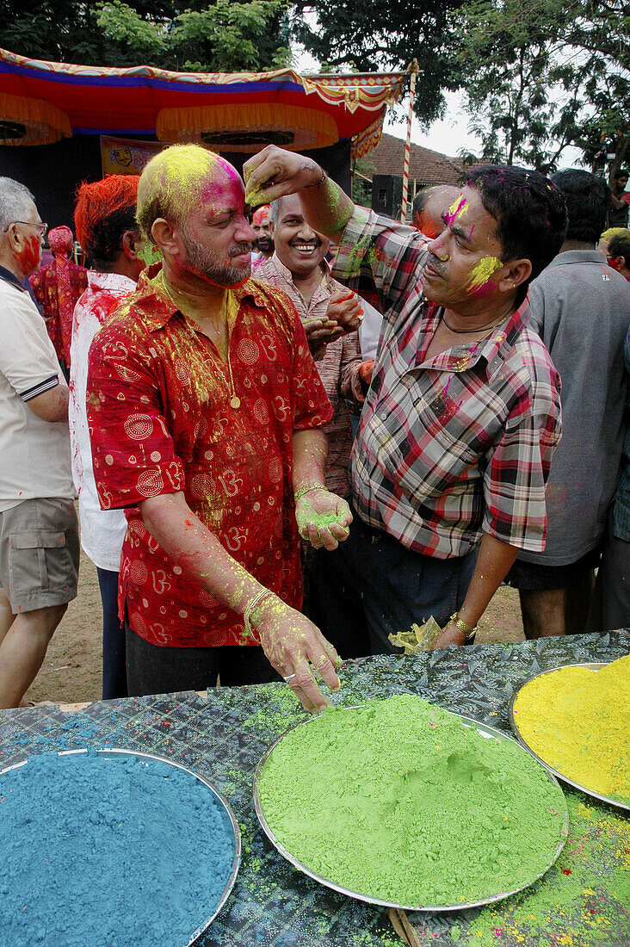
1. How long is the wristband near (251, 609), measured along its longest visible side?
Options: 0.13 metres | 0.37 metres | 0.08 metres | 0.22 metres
0.08 metres
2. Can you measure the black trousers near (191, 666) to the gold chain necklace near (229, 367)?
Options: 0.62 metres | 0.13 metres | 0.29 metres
0.62 metres
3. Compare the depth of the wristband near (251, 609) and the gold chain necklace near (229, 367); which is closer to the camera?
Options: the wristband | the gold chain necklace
the wristband
